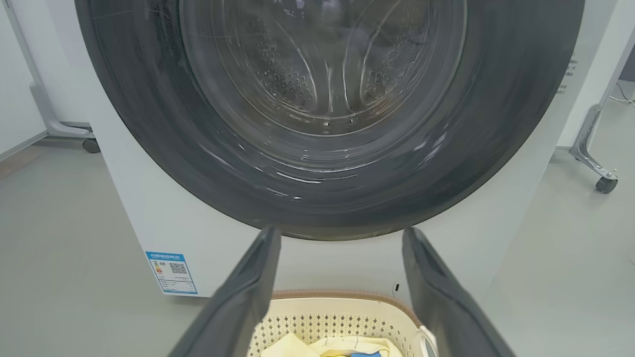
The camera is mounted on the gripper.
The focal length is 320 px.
In this image, the depth of the surface at 151,254 is roughly 52 cm.
Taking depth into account, the surface at 348,200 and the surface at 580,173 are 105 cm apart.
In camera coordinates, the surface at 348,200 has a depth of 40 cm.
